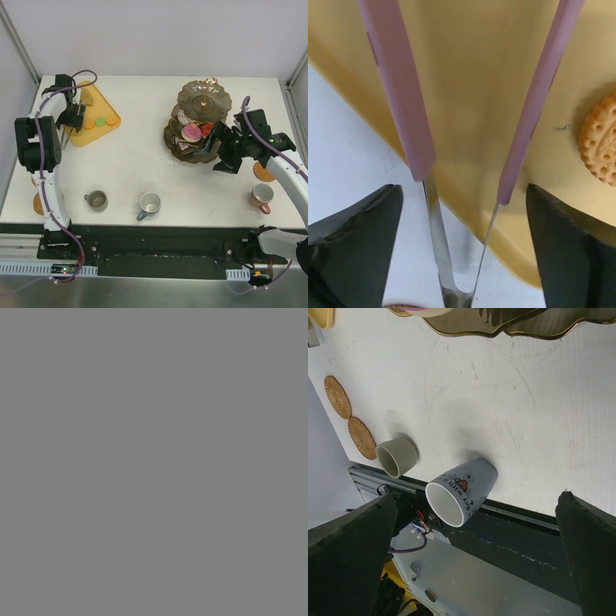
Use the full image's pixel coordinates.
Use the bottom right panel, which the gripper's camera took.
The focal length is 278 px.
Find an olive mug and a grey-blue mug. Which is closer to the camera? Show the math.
Olive mug: at (396, 457), depth ≈ 46.9 cm
Grey-blue mug: at (461, 491), depth ≈ 33.6 cm
Depths: 33.6 < 46.9
Closer to the camera: grey-blue mug
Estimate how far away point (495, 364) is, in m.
0.309
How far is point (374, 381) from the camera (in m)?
0.490
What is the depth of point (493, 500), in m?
0.440
